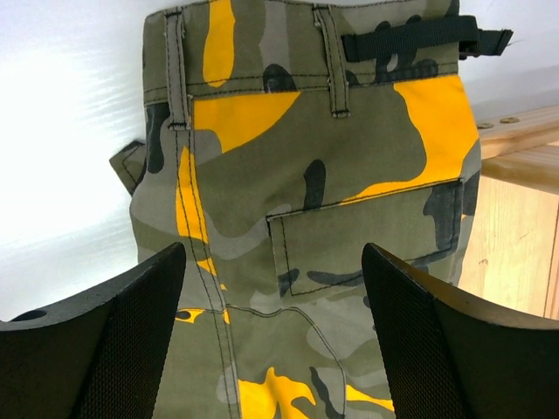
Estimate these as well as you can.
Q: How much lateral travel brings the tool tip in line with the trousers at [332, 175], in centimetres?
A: right: 3.3
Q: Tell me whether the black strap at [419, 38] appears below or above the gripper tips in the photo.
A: above
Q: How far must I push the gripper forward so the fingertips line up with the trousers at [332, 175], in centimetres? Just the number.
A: 5.6
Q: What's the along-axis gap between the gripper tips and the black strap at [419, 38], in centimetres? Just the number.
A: 11.5
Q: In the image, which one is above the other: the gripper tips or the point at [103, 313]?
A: the gripper tips
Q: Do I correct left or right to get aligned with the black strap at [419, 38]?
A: right
